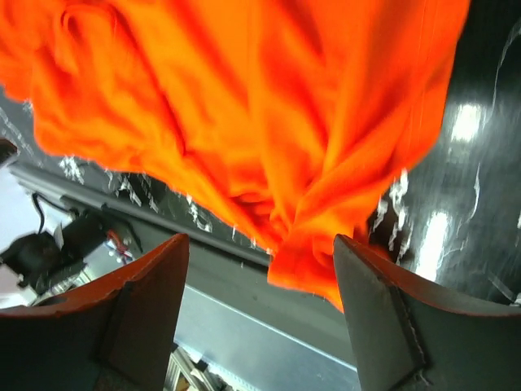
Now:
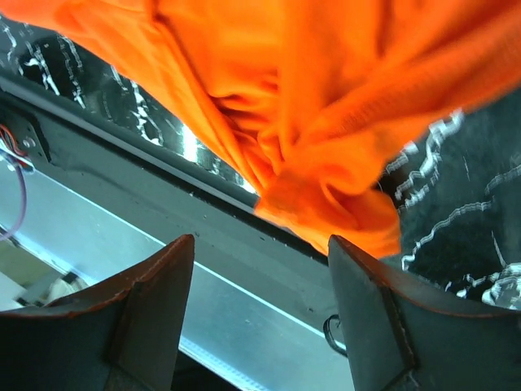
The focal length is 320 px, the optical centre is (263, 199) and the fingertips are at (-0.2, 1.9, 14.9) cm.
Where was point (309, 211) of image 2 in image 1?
[306, 272]
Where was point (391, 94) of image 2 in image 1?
[340, 177]
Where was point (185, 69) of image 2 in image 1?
[208, 182]
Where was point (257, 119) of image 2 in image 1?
[266, 206]
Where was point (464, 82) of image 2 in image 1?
[392, 154]
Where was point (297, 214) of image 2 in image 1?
[297, 275]
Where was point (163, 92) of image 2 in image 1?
[199, 198]
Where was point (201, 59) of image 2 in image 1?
[219, 173]
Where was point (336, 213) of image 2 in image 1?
[326, 271]
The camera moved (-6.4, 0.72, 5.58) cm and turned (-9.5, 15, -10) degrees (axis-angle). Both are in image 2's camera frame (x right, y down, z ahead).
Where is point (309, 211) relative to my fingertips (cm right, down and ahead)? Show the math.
In image 1: (306, 272)
Lens distortion: small
Corrected for the turn = (306, 272) rotated by (9.5, -15, 10) degrees = (213, 217)
Parallax in x = 213 − 309 = -96 px
Pixels from centre = 213 − 263 = -50 px
Depth = (focal length × move right − pixels from centre × move ahead) ÷ parallax = (320 × (-6.4) − (-50) × 5.58) ÷ (-96) = (-2048 − (-279)) ÷ (-96) = -1769 ÷ (-96) = 18.4 cm
Right of the camera = (x − centre x) × depth ÷ focal length = (309 − 263) × 18.4 ÷ 320 = 2.6 cm
Down from the camera = (y − centre y) × depth ÷ focal length = (211 − 199) × 18.4 ÷ 320 = 0.7 cm
Offset = (right, down, depth) − fingertips = (2.6, 0.7, 18.4) − (-0.2, 1.9, 14.9) = (2.8, -1.2, 3.5) cm
Would closing now pinch that exact spot? no
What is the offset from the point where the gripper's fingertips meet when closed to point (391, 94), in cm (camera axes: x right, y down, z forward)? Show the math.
In image 1: (340, 177)
Lens distortion: small
Corrected for the turn = (340, 177) rotated by (9.5, -15, 10) degrees = (263, 131)
Parallax in x = 263 − 391 = -128 px
Pixels from centre = 263 − 263 = 0 px
Depth = (focal length × move right − pixels from centre × move ahead) ÷ parallax = (320 × (-6.4) − 0 × 5.58) ÷ (-128) = (-2048 − 0) ÷ (-128) = -2048 ÷ (-128) = 16.0 cm
Right of the camera = (x − centre x) × depth ÷ focal length = (391 − 263) × 16.0 ÷ 320 = 6.4 cm
Down from the camera = (y − centre y) × depth ÷ focal length = (94 − 199) × 16.0 ÷ 320 = -5.2 cm
Offset = (right, down, depth) − fingertips = (6.4, -5.2, 16.0) − (-0.2, 1.9, 14.9) = (6.6, -7.1, 1.1) cm
Would closing now pinch that exact spot? no
